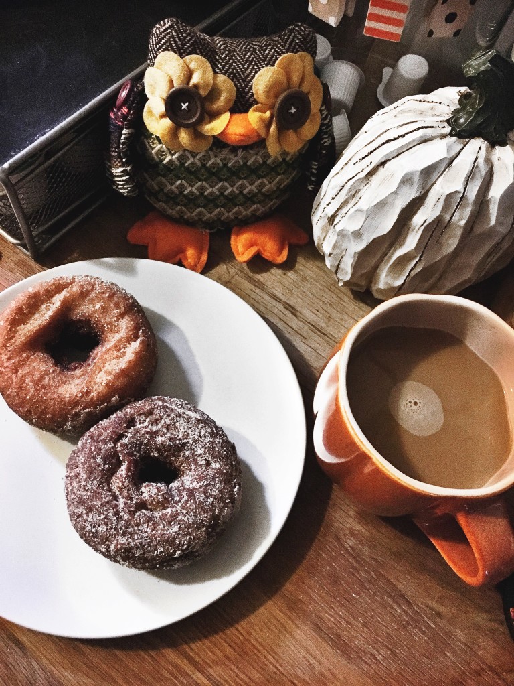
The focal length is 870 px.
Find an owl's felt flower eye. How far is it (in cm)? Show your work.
Position in the image: (286, 103)
Opposite edges: (277, 153), (294, 53)
Apparent span = √((294 − 277)² + (153 − 53)²) = 101 px
True span ≈ 5.8 cm
Distance from the camera = focal length × true span ÷ apparent span = 870 × 5.8 ÷ 101 = 50.0 cm
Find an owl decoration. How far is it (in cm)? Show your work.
Position in the image: (221, 140)
Opposite edges: (169, 261), (292, 25)
Apparent span = √((292 − 169)² + (261 − 25)²) = 266 px
True span ≈ 15.8 cm
Distance from the camera = focal length × true span ÷ apparent span = 870 × 15.8 ÷ 266 = 51.7 cm
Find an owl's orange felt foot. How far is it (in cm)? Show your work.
Position in the image: (170, 240)
Opposite edges: (132, 226), (206, 254)
Apparent span = √((206 − 132)² + (254 − 226)²) = 79 px
True span ≈ 5.2 cm
Distance from the camera = focal length × true span ÷ apparent span = 870 × 5.2 ÷ 79 = 57.3 cm
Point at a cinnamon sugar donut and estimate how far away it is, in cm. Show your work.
Position in the image: (152, 484)
Opposite edges: (73, 526), (231, 442)
Apparent span = √((231 − 73)² + (526 − 442)²) = 179 px
True span ≈ 9.6 cm
Distance from the camera = focal length × true span ÷ apparent span = 870 × 9.6 ÷ 179 = 46.7 cm
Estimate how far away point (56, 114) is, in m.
0.524
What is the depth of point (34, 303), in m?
0.507
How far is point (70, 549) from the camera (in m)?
0.482
